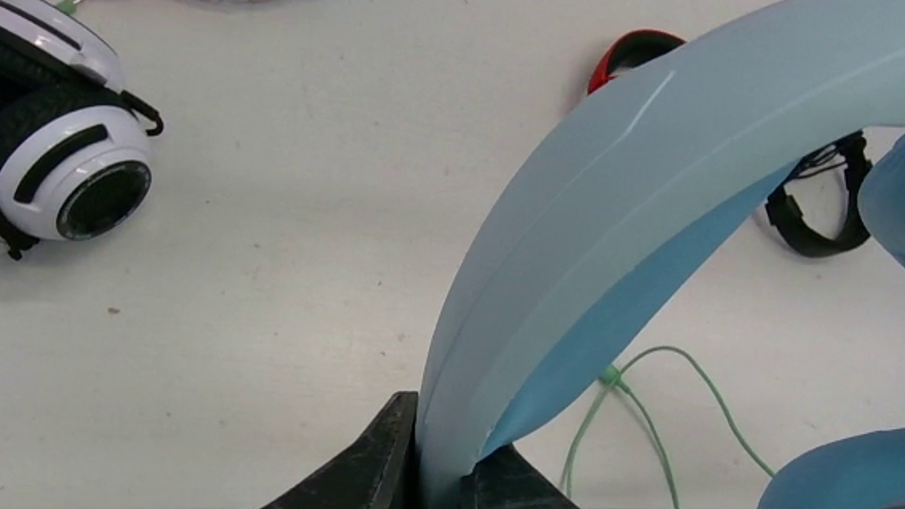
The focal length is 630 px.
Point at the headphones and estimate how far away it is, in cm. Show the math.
Location: (59, 166)
Endpoints: (66, 15), (66, 238)
Apparent span = 238 - 15 = 223 px
Real span ≈ 13.1 cm
Distance from the camera = focal length * real span / apparent span = 630 * 13.1 / 223 = 37.0 cm
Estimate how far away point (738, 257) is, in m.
0.63
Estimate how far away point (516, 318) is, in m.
0.09
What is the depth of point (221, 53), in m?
0.48
